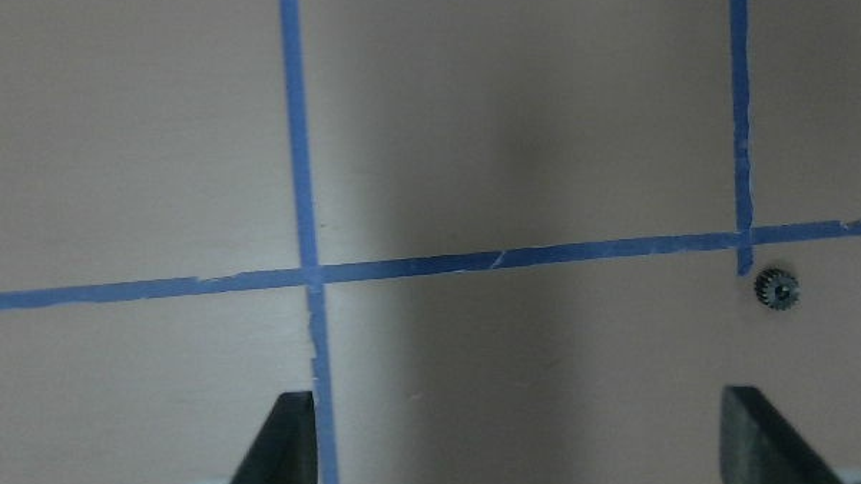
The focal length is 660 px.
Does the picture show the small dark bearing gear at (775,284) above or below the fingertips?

Above.

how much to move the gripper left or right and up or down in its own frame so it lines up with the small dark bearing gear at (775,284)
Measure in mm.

Right: 163 mm; down: 35 mm.

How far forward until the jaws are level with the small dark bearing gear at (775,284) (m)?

0.21 m.

